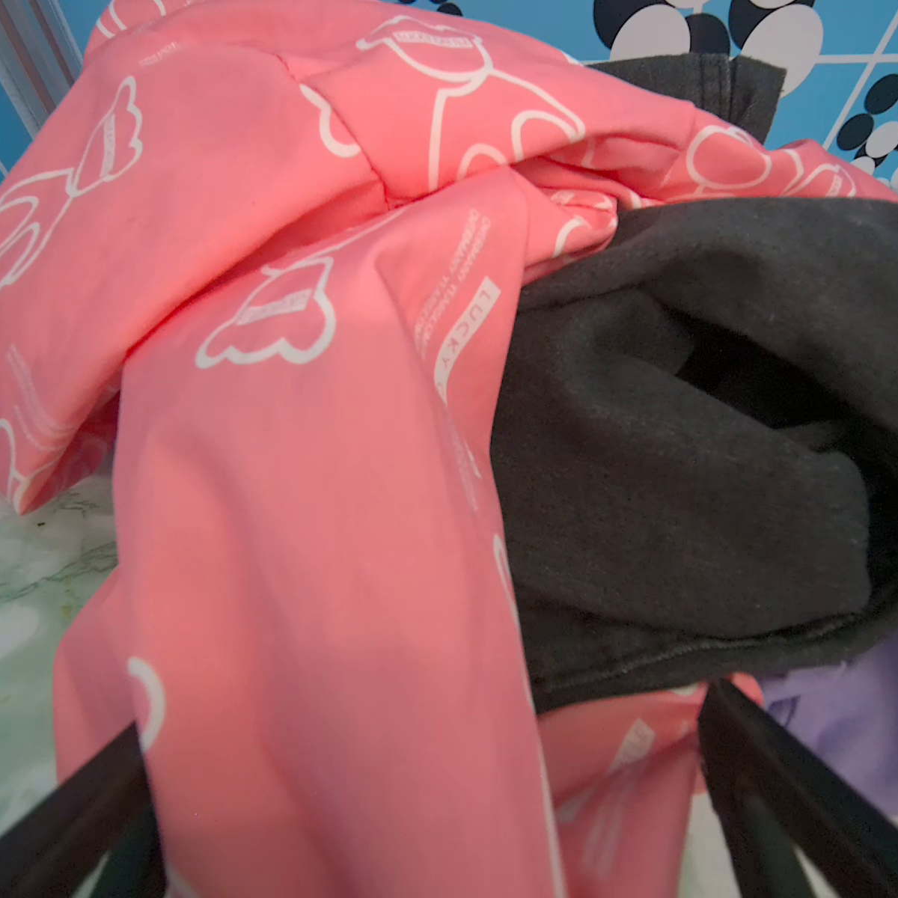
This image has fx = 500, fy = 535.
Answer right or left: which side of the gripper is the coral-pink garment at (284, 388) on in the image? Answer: Left.
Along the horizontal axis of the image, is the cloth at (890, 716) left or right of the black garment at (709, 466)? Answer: Right.
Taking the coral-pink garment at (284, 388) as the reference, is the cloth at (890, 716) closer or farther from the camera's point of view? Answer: Farther.
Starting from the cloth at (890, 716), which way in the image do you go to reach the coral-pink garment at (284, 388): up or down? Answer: Up.
